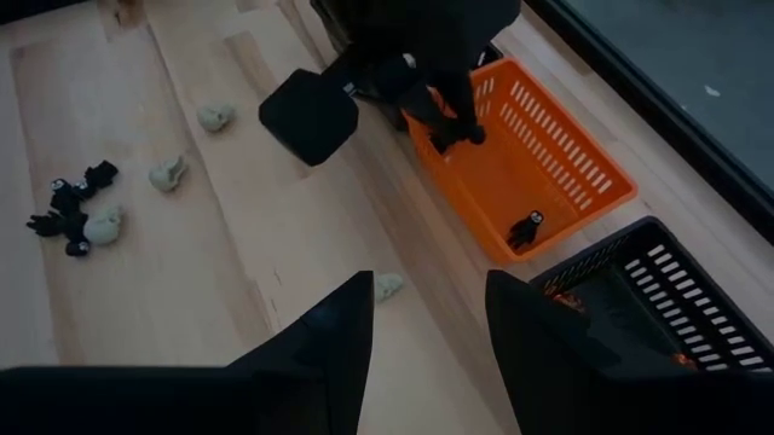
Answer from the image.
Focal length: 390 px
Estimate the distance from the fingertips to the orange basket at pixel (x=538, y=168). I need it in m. 0.277 meters.
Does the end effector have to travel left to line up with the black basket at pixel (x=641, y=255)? No.
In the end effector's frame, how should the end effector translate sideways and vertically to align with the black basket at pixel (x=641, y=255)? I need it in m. Right: 0.173 meters and down: 0.069 meters.
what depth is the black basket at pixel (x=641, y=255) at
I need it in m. 0.286 meters.
